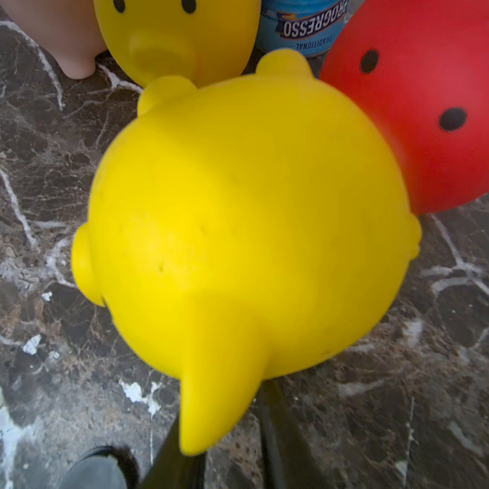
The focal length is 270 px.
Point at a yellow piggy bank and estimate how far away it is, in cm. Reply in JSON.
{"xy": [191, 39], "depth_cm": 14.5}
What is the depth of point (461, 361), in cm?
13.9
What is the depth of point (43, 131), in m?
0.209
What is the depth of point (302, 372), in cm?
14.0
